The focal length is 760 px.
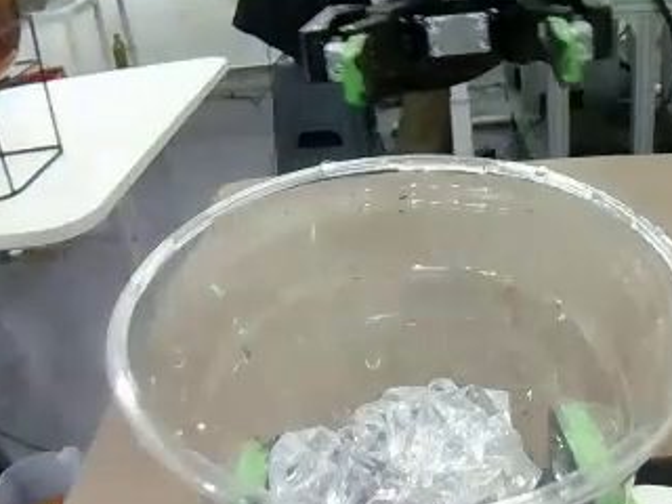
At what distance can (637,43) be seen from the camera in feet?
6.893

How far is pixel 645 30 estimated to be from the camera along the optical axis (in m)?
2.058

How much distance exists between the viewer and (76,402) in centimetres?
188.1

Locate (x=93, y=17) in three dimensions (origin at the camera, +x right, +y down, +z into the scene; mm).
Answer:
(-1125, -1061, 3248)

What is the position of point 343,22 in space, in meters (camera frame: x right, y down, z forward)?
(0.002, -0.114, 0.364)

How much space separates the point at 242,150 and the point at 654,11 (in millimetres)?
1767

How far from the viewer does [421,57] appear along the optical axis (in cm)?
36.5

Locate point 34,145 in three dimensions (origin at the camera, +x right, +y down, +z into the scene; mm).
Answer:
(-373, -129, 880)

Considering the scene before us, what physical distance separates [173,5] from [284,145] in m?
1.638

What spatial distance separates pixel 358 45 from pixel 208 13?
3.560m

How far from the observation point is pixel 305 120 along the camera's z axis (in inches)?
92.15

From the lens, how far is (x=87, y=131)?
0.914 metres

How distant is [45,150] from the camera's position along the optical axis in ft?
2.856

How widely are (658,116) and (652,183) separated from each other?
186.3 cm

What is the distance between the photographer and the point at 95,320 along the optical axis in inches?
86.88

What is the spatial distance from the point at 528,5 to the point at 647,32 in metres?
1.976

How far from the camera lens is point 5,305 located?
91.94 inches
